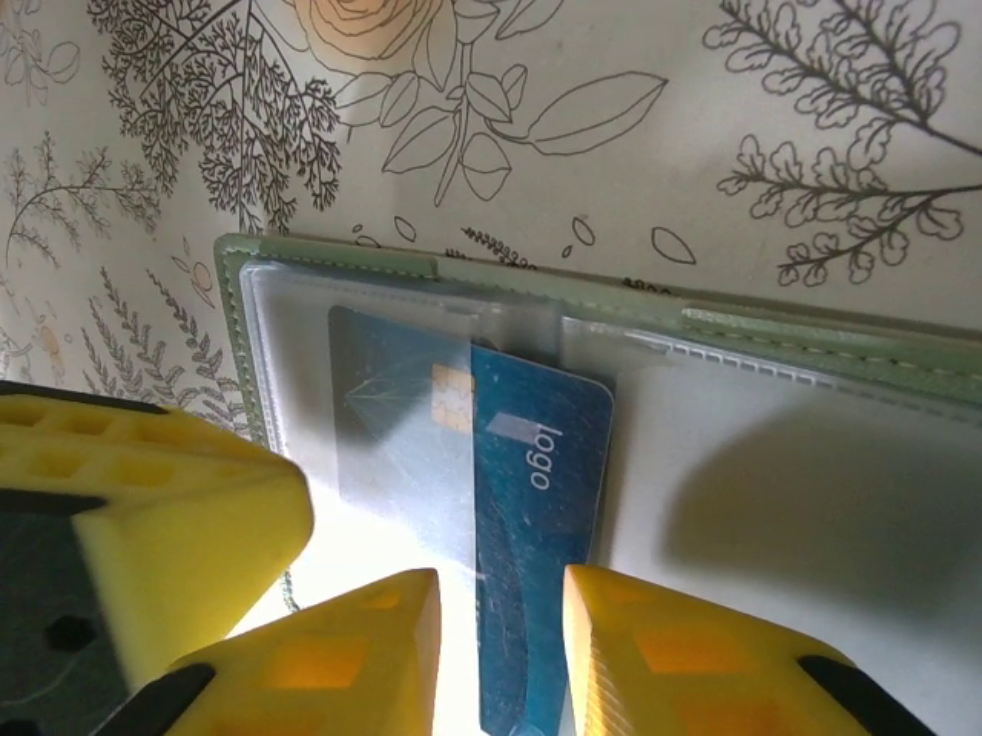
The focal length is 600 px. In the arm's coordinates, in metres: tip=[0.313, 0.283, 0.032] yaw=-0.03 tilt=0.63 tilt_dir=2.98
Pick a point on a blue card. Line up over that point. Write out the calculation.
Blue card: pixel (537, 460)
Spot straight below the gripper: (539, 559)
Offset right in the image ≈ -0.001 m
Offset up in the image ≈ 0.019 m
Image right, in the arm's axes = (cos(yaw), sin(yaw)) = (cos(-0.03), sin(-0.03)) = (1.000, -0.030)
Image up, in the arm's axes = (-sin(yaw), cos(yaw)) = (0.030, 1.000)
Move = offset right · image right + offset up · image up = -0.001 · (1.000, -0.030) + 0.019 · (0.030, 1.000) = (0.000, 0.019) m
Target = tip + move = (0.313, 0.283) + (0.000, 0.019) = (0.313, 0.302) m
Distance to move = √(0.000² + 0.019²) = 0.019 m
Lined up to begin with (within 0.02 m)? 0.019 < 0.02, so yes
